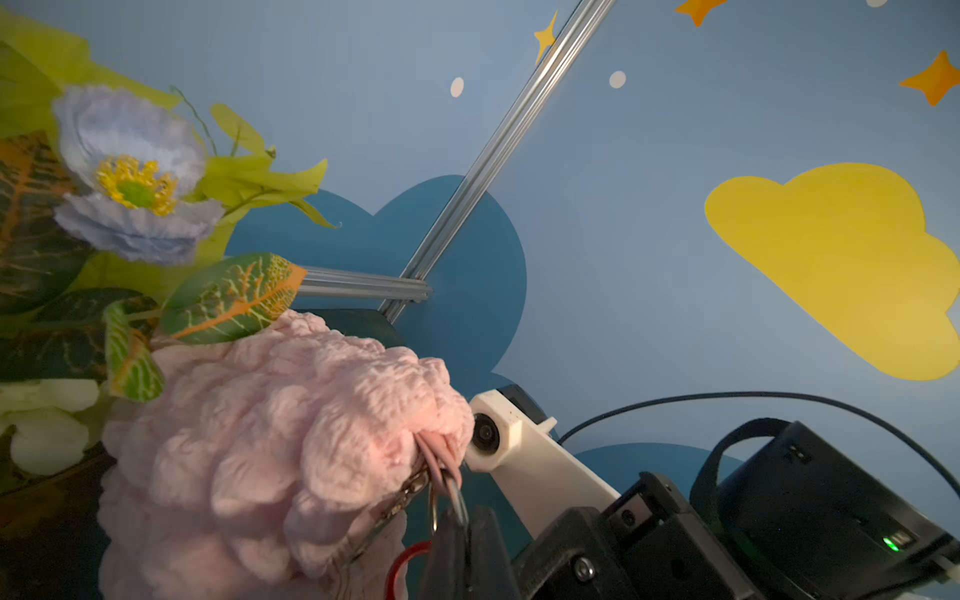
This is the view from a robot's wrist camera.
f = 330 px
Which side would I find the pale blue flower on relative to my fingers, left or right?
[A] right
[B] left
-> B
gripper cam: up or down to line up with the pale blue flower?
[A] up
[B] down
-> A
Would moving the gripper 3 centimeters in its pointing direction leave it still before the pale blue flower?
[A] Yes
[B] No
-> A
